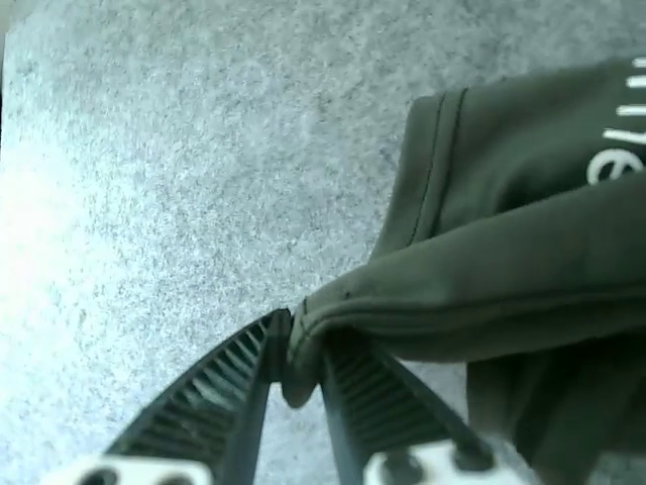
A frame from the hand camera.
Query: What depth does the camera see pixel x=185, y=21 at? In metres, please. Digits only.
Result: 0.266
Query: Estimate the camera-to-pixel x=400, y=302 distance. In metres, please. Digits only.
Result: 0.118
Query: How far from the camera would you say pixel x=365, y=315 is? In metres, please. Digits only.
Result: 0.120
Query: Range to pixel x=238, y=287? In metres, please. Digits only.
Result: 0.223
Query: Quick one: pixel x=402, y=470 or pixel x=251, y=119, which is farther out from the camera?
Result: pixel x=251, y=119
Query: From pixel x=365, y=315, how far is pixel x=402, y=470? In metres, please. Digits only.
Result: 0.050
